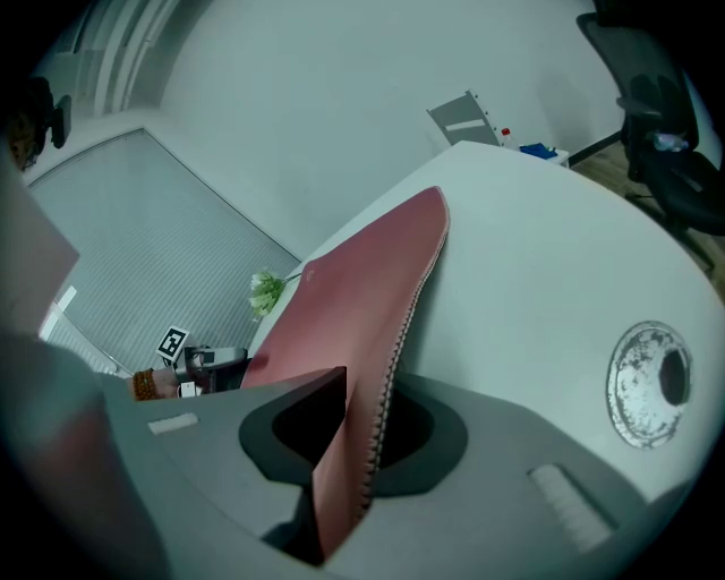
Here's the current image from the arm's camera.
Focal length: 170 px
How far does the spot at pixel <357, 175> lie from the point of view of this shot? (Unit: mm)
953 mm
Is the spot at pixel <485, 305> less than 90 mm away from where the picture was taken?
no
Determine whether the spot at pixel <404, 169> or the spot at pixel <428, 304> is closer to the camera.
the spot at pixel <428, 304>
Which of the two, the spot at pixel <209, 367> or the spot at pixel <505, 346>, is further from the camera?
the spot at pixel <209, 367>
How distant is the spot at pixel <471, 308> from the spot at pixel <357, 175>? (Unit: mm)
1089 mm
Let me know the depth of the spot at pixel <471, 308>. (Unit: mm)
121 mm
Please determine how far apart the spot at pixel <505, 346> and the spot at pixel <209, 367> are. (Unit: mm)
388 mm
